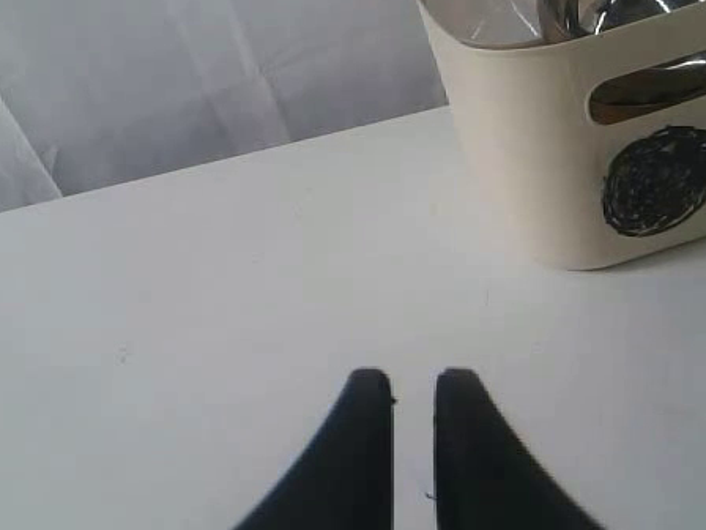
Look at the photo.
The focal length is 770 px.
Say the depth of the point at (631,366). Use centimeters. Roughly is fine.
37 cm
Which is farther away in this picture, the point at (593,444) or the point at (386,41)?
the point at (386,41)
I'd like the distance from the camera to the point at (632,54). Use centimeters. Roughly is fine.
36 cm
